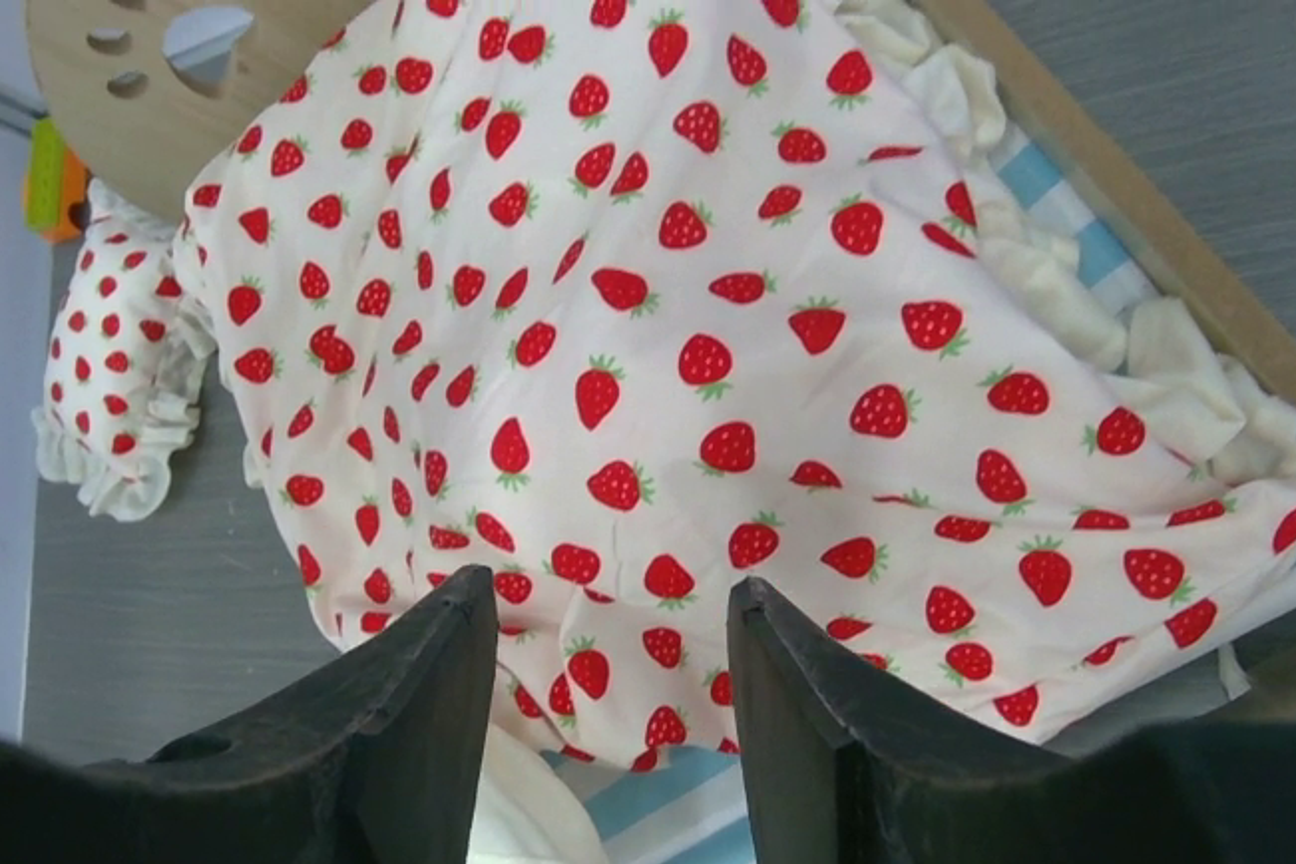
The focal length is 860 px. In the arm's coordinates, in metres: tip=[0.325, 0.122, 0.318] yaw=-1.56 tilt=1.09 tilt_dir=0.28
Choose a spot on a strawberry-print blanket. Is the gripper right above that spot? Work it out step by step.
Strawberry-print blanket: pixel (640, 363)
Going straight down, the gripper lands at: (898, 611)
Gap right in the picture ~ -0.035 m
Gap up in the picture ~ 0.070 m
Picture right, in the arm's axes = (cos(yaw), sin(yaw)) = (cos(-1.56), sin(-1.56)) = (0.011, -1.000)
Picture up, in the arm's axes = (-sin(yaw), cos(yaw)) = (1.000, 0.011)
Move = gap right * picture right + gap up * picture up = -0.035 * (0.011, -1.000) + 0.070 * (1.000, 0.011) = (0.070, 0.036) m
Goal = tip + move = (0.325, 0.122) + (0.070, 0.036) = (0.395, 0.158) m
Distance to move = sqrt(0.070**2 + 0.036**2) = 0.079 m
Lined up (within 0.02 m)? 0.079 >= 0.02, so no
